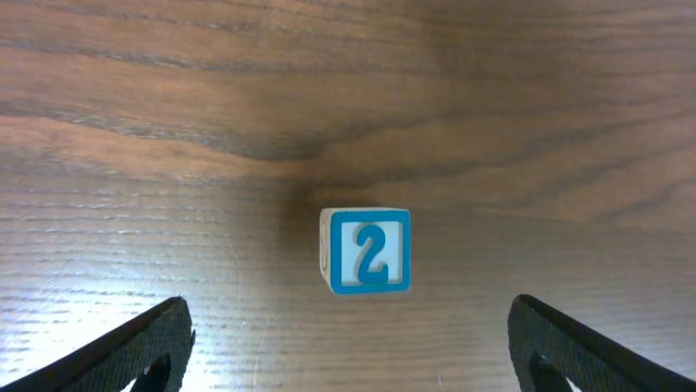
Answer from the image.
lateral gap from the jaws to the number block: 7 millimetres right
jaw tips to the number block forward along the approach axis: 37 millimetres
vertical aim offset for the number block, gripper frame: 6 millimetres up
